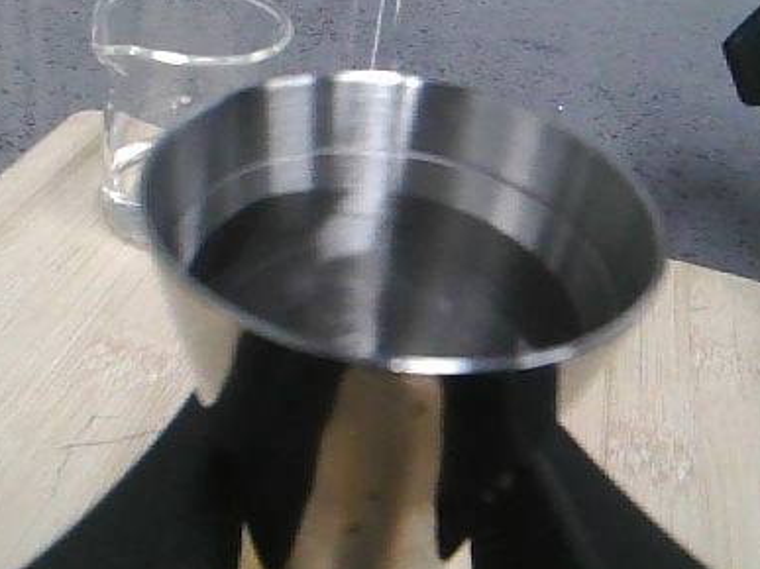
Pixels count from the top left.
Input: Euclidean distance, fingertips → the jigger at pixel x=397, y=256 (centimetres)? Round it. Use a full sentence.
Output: The distance from the fingertips to the jigger is 2 cm.
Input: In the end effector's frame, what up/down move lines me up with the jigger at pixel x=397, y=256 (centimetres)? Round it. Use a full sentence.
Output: The TCP, moving up or down in gripper coordinates to center on the jigger at pixel x=397, y=256, needs to go 2 cm up.
